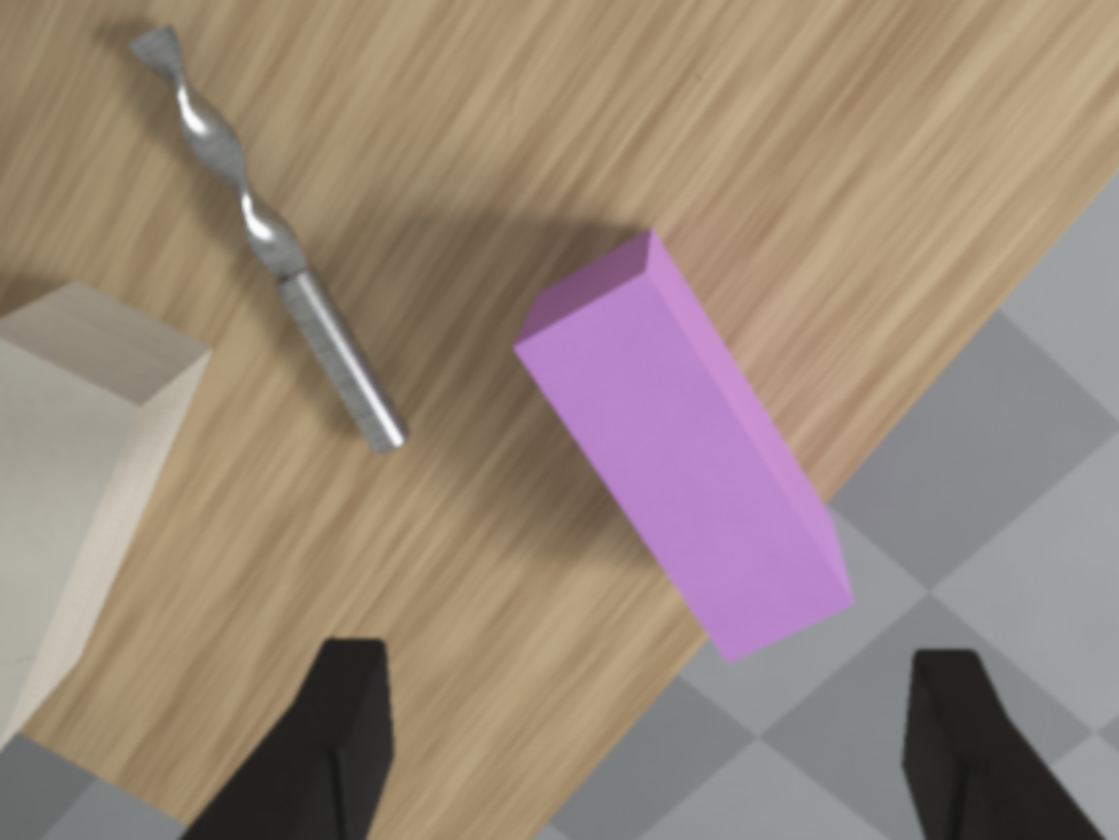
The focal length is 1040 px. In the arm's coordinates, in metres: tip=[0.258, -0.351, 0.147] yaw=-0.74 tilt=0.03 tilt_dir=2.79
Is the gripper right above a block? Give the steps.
Block: pixel (684, 447)
Spot straight below the gripper: (658, 491)
Offset right in the image ≈ 0.005 m
Offset up in the image ≈ 0.010 m
Image right, in the arm's axes = (cos(yaw), sin(yaw)) = (cos(-0.74), sin(-0.74)) = (0.738, -0.674)
Image up, in the arm's axes = (-sin(yaw), cos(yaw)) = (0.674, 0.738)
Move = offset right * image right + offset up * image up = 0.005 * (0.738, -0.674) + 0.010 * (0.674, 0.738) = (0.010, 0.004) m
Goal = tip + move = (0.258, -0.351) + (0.010, 0.004) = (0.268, -0.347) m
Distance to move = sqrt(0.010^2 + 0.004^2) = 0.011 m
Lined up (within 0.02 m)? 0.011 < 0.02, so yes
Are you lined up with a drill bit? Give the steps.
Drill bit: pixel (277, 251)
Spot straight below the gripper: (658, 491)
Offset right in the image ≈ -0.081 m
Offset up in the image ≈ 0.040 m
Image right, in the arm's axes = (cos(yaw), sin(yaw)) = (cos(-0.74), sin(-0.74)) = (0.738, -0.674)
Image up, in the arm's axes = (-sin(yaw), cos(yaw)) = (0.674, 0.738)
Move = offset right * image right + offset up * image up = -0.081 * (0.738, -0.674) + 0.040 * (0.674, 0.738) = (-0.033, 0.084) m
Goal = tip + move = (0.258, -0.351) + (-0.033, 0.084) = (0.225, -0.267) m
Distance to move = sqrt((-0.033)^2 + 0.084^2) = 0.090 m
Lined up (within 0.02 m)? 0.090 >= 0.02, so no
